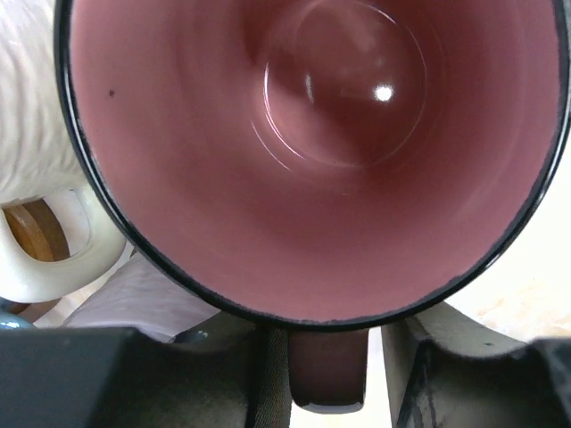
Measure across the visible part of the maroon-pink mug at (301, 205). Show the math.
Actual size ≈ 7.7 cm
Edges: (104, 205), (536, 205)
Size in pixels = 536 - 104 = 432 px
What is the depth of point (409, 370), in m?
0.091
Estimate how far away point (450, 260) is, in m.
0.078
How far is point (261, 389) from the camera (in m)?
0.073
